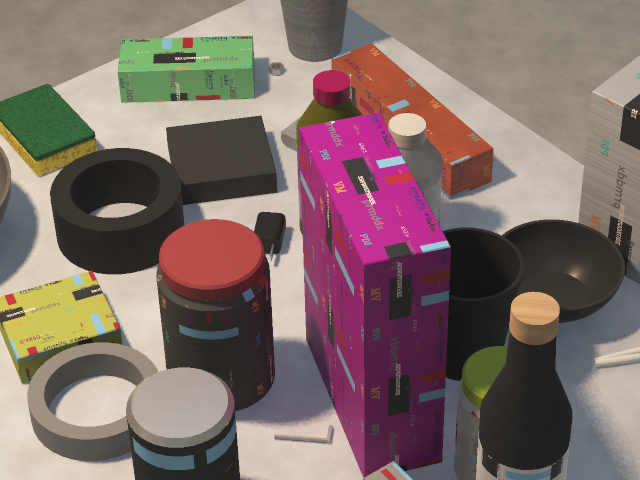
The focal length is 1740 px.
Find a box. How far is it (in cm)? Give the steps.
Pixel: (222, 159)
Edge pixels: (173, 166), (270, 153)
Span in the image = √((270 - 173)² + (166 - 153)²) = 98 px
Real span ≈ 8.6 cm
Distance from the camera = focal length × real span / span in the image = 1740 × 8.6 / 98 = 152.7 cm
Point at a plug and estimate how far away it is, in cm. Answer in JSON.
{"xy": [271, 231], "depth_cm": 145.3}
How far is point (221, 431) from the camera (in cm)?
116.9
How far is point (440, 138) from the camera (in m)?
1.51
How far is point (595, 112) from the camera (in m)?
1.36
